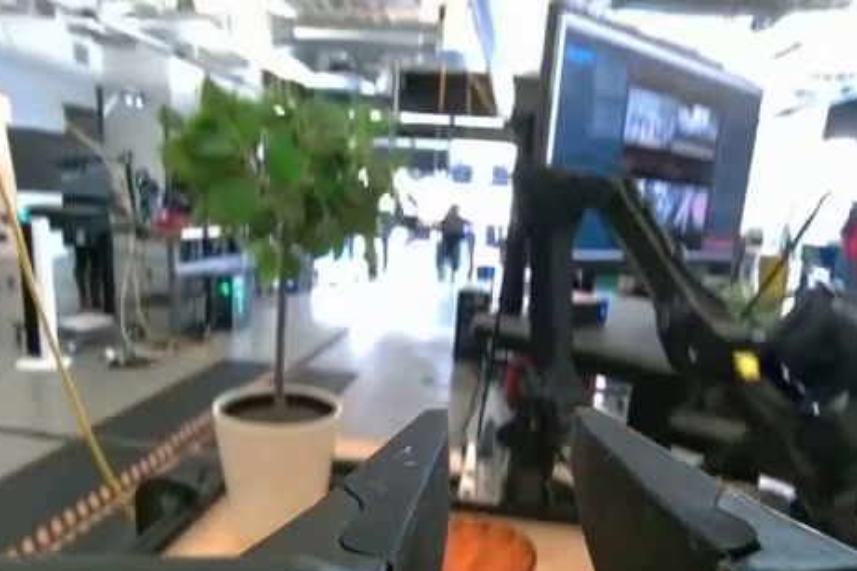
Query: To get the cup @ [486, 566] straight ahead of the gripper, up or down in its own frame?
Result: Down.
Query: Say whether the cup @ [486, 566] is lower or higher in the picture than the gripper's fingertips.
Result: Lower.
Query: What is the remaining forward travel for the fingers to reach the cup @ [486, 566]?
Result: Approx. 27.5cm.
